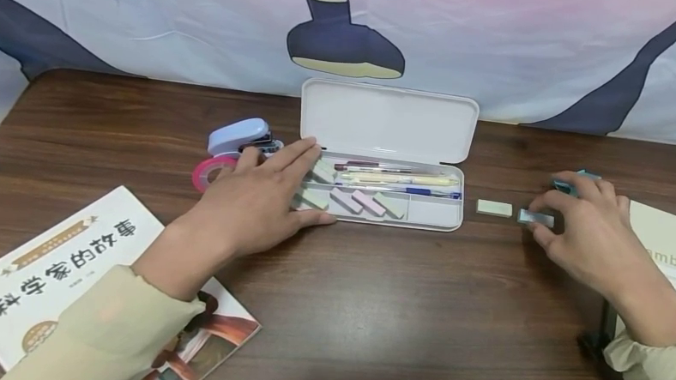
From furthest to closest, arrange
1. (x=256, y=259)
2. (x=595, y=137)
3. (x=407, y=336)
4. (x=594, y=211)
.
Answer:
(x=595, y=137)
(x=256, y=259)
(x=407, y=336)
(x=594, y=211)

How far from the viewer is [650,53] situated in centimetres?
33.3

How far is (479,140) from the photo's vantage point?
52.2 centimetres

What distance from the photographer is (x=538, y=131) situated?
0.521 metres

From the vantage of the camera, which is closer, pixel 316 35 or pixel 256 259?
pixel 316 35

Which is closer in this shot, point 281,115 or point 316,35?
point 316,35

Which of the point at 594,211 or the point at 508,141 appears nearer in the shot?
the point at 594,211

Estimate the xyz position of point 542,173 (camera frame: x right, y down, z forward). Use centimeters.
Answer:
(26.7, -2.4, 49.4)

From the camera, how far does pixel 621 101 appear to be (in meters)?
0.397

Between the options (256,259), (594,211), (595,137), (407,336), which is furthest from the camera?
(595,137)

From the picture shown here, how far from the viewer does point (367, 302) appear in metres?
0.427

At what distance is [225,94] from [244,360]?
1.150ft

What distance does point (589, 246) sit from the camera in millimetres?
340

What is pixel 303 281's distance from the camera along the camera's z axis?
0.440m

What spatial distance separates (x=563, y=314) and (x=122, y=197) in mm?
495

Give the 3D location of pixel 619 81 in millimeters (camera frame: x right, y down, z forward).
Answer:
(290, -125, 372)

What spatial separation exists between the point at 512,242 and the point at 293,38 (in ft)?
1.113

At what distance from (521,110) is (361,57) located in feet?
0.696

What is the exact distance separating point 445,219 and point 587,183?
6.27 inches

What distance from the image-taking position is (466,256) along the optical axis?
448 millimetres

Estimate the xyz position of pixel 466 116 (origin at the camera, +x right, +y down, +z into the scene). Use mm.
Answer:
(149, -95, 450)

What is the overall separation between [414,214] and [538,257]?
15.5 centimetres

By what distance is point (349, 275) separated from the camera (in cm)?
44.2
